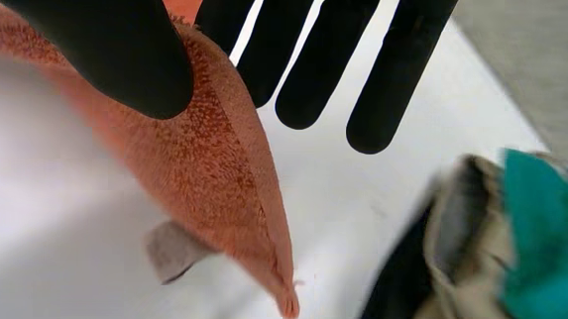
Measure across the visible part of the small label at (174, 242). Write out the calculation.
True span ≈ 3.7 cm
Endpoints: (162, 223), (191, 268)
Span in the image = √((191 - 162)² + (268 - 223)²) = 54 px
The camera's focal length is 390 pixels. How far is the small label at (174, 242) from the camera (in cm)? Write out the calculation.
Depth = focal length · true span / span in the image = 390 · 3.7 / 54 = 26.7 cm
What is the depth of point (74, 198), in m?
0.251
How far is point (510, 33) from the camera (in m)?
0.565
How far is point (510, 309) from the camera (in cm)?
22.4
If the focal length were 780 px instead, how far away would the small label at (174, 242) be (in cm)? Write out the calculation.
Depth = focal length · true span / span in the image = 780 · 3.7 / 54 = 53.4 cm
